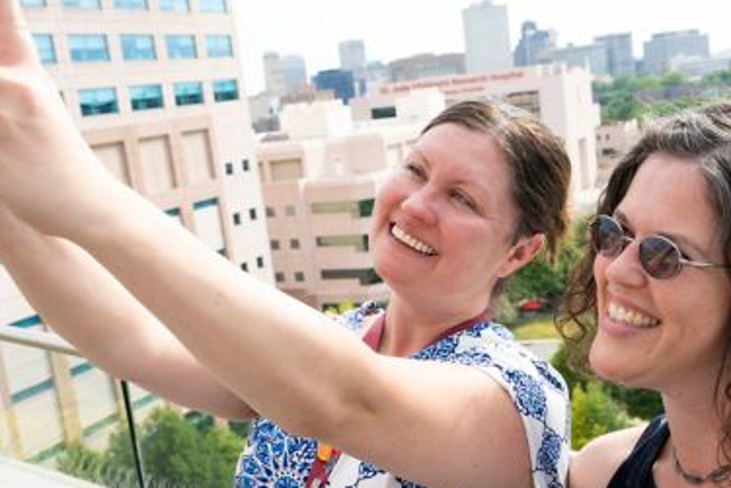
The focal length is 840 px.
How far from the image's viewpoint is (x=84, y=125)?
27.2 metres

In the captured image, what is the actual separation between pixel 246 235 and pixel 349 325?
3328 cm

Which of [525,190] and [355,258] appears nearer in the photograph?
[525,190]

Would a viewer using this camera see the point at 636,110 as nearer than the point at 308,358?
No

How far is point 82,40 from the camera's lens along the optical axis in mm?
28287

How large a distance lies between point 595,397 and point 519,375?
698 inches

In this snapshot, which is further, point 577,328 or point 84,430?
point 84,430

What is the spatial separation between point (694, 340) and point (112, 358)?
78cm

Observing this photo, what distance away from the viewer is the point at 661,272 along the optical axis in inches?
32.7

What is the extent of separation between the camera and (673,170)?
0.86 m

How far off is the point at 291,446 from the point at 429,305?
249mm

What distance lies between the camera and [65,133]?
2.18 feet

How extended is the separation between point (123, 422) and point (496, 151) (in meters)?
1.27

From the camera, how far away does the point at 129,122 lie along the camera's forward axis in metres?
29.5

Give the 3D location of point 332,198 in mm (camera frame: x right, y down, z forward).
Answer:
(-1274, -1778, 32820)

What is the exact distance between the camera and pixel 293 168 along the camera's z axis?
35.0m

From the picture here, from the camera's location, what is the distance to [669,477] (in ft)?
2.99

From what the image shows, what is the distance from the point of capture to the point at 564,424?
0.92 meters

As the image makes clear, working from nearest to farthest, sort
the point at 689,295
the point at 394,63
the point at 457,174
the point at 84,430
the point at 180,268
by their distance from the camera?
1. the point at 180,268
2. the point at 689,295
3. the point at 457,174
4. the point at 84,430
5. the point at 394,63

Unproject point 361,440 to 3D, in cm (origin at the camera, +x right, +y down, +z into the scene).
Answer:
(0, 17, 72)

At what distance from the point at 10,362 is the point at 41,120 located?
1.73m

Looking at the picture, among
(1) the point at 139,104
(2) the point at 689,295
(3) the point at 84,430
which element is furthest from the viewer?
(1) the point at 139,104

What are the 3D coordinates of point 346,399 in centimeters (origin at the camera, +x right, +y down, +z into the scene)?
(-2, 13, 70)
